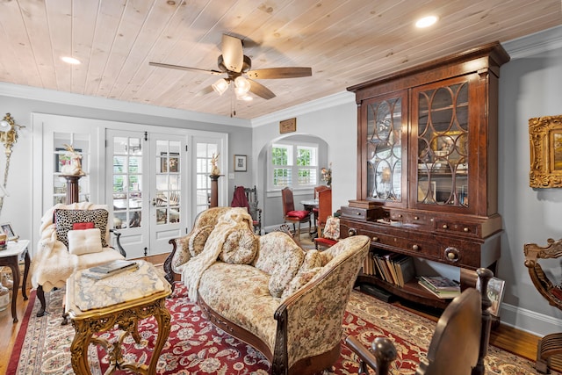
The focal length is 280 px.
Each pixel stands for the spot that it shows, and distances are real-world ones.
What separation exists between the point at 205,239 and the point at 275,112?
2774 millimetres

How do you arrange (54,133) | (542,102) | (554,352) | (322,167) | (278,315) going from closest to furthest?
(278,315)
(554,352)
(542,102)
(54,133)
(322,167)

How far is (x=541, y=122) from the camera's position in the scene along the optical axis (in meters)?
2.21

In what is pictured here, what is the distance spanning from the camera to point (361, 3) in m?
1.76

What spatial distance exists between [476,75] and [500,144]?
65cm

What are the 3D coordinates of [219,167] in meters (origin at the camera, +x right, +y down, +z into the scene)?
(-1.17, -0.39, 5.34)

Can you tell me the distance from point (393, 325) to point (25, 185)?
183 inches

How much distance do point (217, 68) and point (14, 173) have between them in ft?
9.89

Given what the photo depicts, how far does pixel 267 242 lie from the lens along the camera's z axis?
2668 mm

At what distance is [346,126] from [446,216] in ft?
6.03

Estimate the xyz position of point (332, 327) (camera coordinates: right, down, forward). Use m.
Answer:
(0.32, 0.88, 1.74)

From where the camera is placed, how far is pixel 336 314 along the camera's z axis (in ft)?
5.69

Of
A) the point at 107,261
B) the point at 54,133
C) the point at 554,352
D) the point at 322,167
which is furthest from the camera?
the point at 322,167

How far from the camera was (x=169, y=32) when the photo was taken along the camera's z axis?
2137 mm

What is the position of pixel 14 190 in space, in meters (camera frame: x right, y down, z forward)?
(-3.41, 0.03, 3.55)

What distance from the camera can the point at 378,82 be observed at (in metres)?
2.91

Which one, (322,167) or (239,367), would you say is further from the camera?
(322,167)

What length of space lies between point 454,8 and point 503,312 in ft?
8.28

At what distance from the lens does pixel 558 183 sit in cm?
215

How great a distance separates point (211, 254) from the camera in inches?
108

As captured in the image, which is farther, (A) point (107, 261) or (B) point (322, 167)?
(B) point (322, 167)

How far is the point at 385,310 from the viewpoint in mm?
2746
